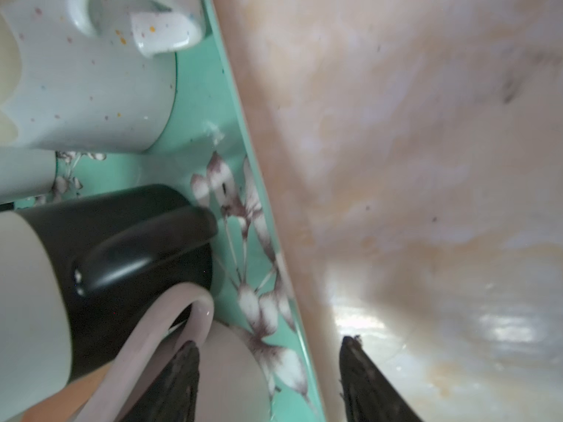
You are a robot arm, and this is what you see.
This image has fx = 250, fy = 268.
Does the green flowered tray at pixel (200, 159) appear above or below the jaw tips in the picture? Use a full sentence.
In the picture, the green flowered tray at pixel (200, 159) is above the jaw tips.
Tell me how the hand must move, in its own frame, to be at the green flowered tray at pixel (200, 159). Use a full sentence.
Move 0.037 metres to the left, 0.047 metres up and 0.080 metres forward.
